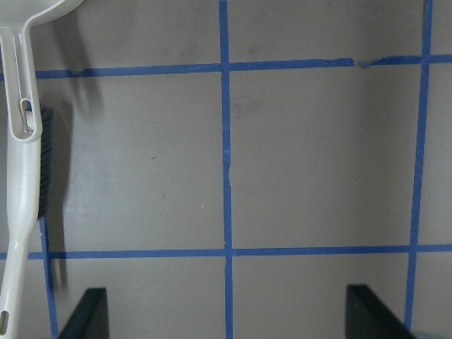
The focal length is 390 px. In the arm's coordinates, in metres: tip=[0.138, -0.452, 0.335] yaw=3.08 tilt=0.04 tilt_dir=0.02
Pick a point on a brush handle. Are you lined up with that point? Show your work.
Brush handle: pixel (23, 154)
Where the gripper would land: (218, 172)
Error right in the image: about -0.220 m
Error up in the image: about 0.032 m
Image right, in the arm's axes = (cos(yaw), sin(yaw)) = (cos(3.08), sin(3.08)) = (-0.998, 0.062)
Image up, in the arm's axes = (-sin(yaw), cos(yaw)) = (-0.062, -0.998)
Move = error right * image right + error up * image up = -0.220 * (-0.998, 0.062) + 0.032 * (-0.062, -0.998) = (0.218, -0.046) m
Target = tip + move = (0.138, -0.452) + (0.218, -0.046) = (0.356, -0.498) m
Distance to move = sqrt(0.218^2 + (-0.046)^2) = 0.223 m
Lined up (within 0.02 m)? 0.223 >= 0.02, so no
